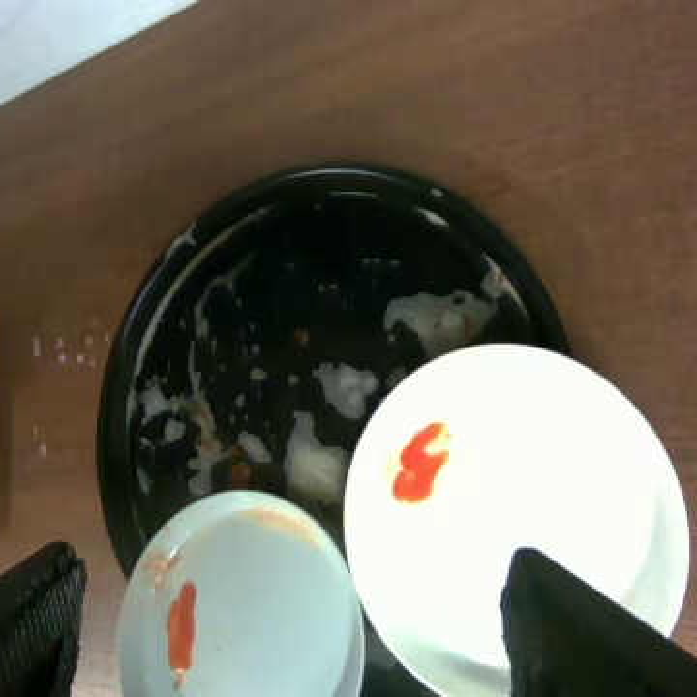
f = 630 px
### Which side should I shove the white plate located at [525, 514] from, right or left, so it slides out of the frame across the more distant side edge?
right

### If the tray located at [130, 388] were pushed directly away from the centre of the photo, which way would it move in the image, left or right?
left

